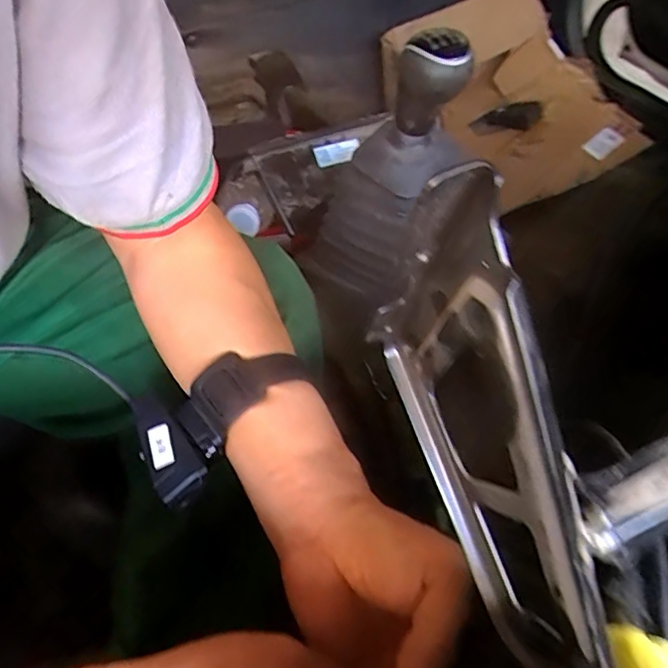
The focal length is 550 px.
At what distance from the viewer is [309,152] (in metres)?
0.567

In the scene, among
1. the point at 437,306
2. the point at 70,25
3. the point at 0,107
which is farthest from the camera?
the point at 0,107

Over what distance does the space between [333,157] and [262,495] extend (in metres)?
0.398

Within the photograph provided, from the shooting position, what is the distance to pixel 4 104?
0.809 feet

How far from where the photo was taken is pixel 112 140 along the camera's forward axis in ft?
0.874

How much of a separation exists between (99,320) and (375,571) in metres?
0.280

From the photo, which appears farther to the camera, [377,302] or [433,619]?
[377,302]

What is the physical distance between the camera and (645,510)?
135 mm

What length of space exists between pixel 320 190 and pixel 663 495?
48.1cm

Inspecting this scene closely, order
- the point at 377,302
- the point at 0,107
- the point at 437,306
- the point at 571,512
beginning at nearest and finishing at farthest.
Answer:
the point at 571,512 → the point at 437,306 → the point at 0,107 → the point at 377,302

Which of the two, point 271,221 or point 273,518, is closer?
point 273,518

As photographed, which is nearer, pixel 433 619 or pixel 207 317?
pixel 433 619

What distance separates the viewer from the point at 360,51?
102.7 centimetres

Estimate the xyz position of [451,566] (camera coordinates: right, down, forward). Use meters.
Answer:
(0.051, 0.101, 0.240)

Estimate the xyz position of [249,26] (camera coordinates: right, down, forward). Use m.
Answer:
(-0.154, -0.563, 1.008)

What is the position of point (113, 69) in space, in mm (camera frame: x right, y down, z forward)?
(-99, -118, 247)

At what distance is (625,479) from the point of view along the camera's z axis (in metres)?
0.131

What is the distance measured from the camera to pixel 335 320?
0.556m

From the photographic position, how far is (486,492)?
17.1 centimetres

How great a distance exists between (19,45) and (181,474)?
0.217 meters

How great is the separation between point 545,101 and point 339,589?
38.11 inches

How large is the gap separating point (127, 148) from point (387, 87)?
2.410 ft

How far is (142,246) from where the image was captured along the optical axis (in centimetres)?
35.3
